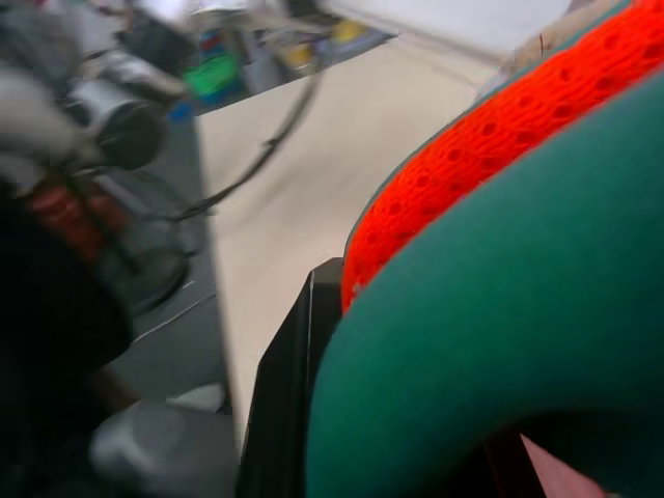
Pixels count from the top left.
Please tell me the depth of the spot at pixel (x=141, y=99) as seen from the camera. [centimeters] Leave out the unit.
34.3
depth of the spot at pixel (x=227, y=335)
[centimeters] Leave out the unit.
32.3
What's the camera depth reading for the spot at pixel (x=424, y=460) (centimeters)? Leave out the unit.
5.3
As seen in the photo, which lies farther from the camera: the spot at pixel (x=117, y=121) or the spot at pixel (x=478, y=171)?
spot at pixel (x=117, y=121)
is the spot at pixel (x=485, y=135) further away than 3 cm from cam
yes
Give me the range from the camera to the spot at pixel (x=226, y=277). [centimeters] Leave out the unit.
37.1
